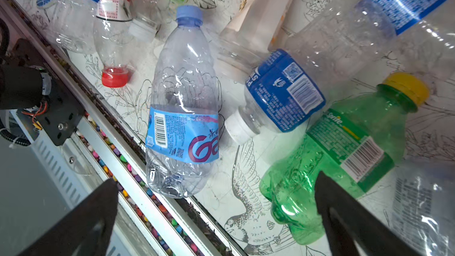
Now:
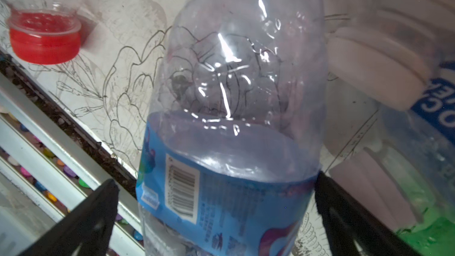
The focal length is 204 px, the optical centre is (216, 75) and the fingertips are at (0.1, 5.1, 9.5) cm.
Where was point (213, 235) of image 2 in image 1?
[172, 150]
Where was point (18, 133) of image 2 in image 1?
[95, 131]
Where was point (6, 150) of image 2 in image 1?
[88, 142]
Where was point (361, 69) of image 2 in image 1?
[226, 70]
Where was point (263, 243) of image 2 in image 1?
[191, 145]
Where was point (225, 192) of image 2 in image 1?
[174, 123]
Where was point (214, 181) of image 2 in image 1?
[170, 118]
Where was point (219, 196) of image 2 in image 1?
[173, 127]
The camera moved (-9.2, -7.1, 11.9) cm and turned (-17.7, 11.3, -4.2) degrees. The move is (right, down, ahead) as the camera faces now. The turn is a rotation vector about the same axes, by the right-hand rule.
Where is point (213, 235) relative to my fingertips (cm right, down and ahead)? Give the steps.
In image 1: (172, 150)
Lens distortion: small
Without the rotation = (172, 150) rotated by (17.7, -11.3, 4.2) degrees = (128, 81)
Shift in y = 81 - 235 = -154 px
Pixels from centre = 81 - 75 = 6 px
Depth = (focal length * move down - pixels from centre * move ahead) / shift = (204 * (-7.1) - 6 * 11.9) / (-154) = (-1448.4 - 71.4) / (-154) = -1519.8 / (-154) = 9.9 cm
Right of the camera ~ -0.1 cm
Down from the camera ~ 7.2 cm
From the fingertips = (right, down, depth) - fingertips = (-0.1, 7.2, 9.9) - (0.1, 5.1, 9.5) = (-0.2, 2.1, 0.4) cm
Between the fingers? no
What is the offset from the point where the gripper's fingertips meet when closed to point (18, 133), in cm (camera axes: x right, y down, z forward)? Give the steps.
In image 1: (95, 131)
Lens distortion: small
Without the rotation = (95, 131) rotated by (17.7, -11.3, 4.2) degrees = (36, 58)
Shift in y = 58 - 133 = -75 px
Pixels from centre = 58 - 75 = -17 px
Depth = (focal length * move down - pixels from centre * move ahead) / shift = (204 * (-7.1) - (-17) * 11.9) / (-75) = (-1448.4 - (-202.3)) / (-75) = -1246.1 / (-75) = 16.6 cm
Right of the camera ~ -16.1 cm
Down from the camera ~ 4.5 cm
From the fingertips = (right, down, depth) - fingertips = (-16.1, 4.5, 16.6) - (0.1, 5.1, 9.5) = (-16.2, -0.6, 7.1) cm
Between the fingers? no
